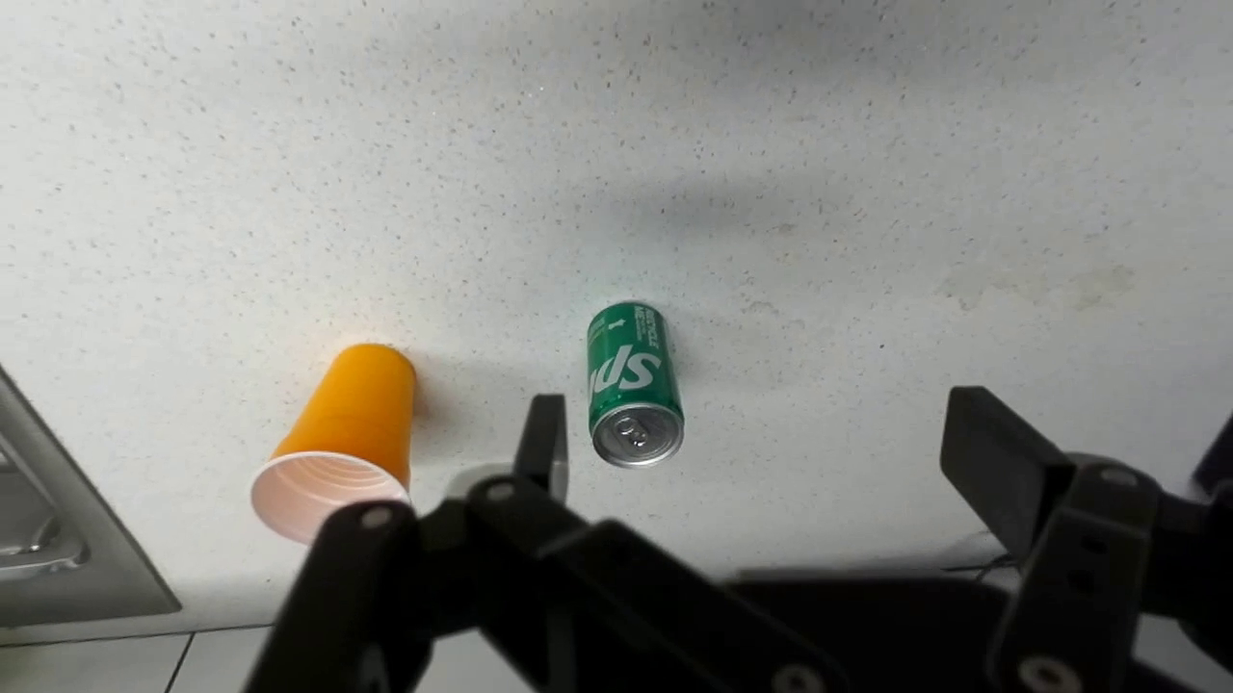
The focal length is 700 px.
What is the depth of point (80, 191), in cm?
40.7
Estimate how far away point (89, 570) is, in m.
0.617
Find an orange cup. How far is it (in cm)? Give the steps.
Pixel: (366, 446)
Edges: (295, 540), (412, 368)
Size in pixels = √((412 − 295)² + (540 − 368)²) = 208 px
Actual size ≈ 13.0 cm
Depth = focal length × actual size / size in pixels = 700 × 13.0 / 208 = 43.8 cm
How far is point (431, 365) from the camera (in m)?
0.502
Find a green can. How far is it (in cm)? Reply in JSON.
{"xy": [636, 396], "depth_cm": 40.2}
